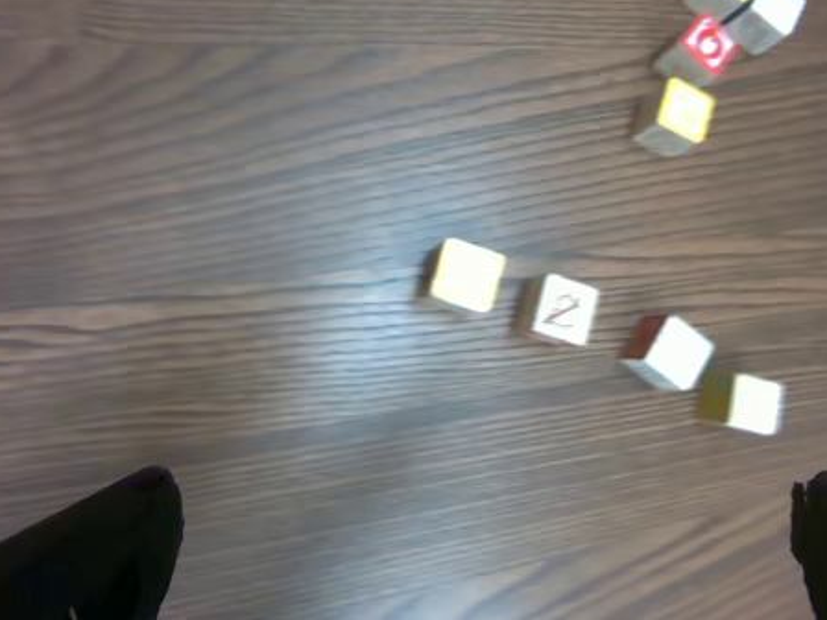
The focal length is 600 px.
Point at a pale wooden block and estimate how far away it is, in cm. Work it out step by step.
Pixel: (669, 351)
Endpoints: (635, 333), (702, 371)
Size in pixels = √((702 − 635)² + (371 − 333)²) = 77 px
Real size ≈ 4.1 cm
Depth = focal length × real size / size in pixels = 600 × 4.1 / 77 = 31.9 cm
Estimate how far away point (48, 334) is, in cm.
26.3
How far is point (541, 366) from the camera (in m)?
0.329
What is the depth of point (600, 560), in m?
0.328
